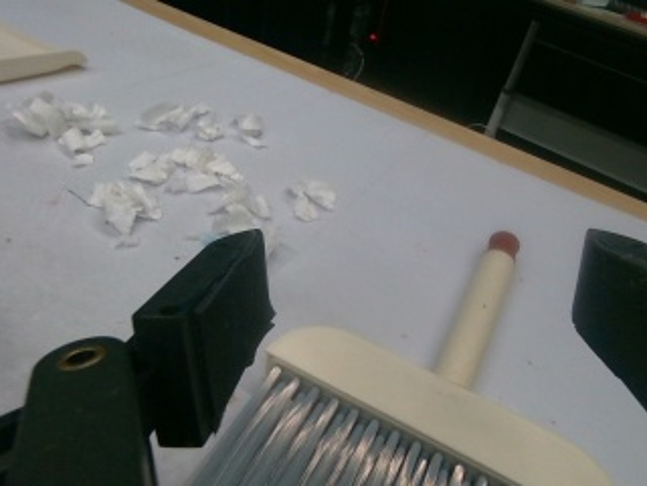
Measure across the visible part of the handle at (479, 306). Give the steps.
Physical span ≈ 2.2 cm
Edge pixels: (464, 301), (498, 314)
Span in pixels = sqrt((498 - 464)^2 + (314 - 301)^2) = 36 px
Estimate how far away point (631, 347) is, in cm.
8.1
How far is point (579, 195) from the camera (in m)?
0.43
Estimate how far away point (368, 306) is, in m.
0.26
